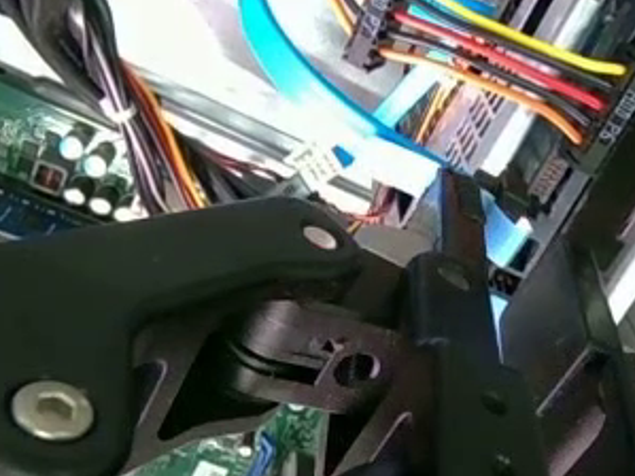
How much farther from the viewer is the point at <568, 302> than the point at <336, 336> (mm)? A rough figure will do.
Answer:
28
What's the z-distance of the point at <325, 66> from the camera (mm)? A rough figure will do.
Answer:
318
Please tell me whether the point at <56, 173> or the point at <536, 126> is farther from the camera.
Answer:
point at <56, 173>
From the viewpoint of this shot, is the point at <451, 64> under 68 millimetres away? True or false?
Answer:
false
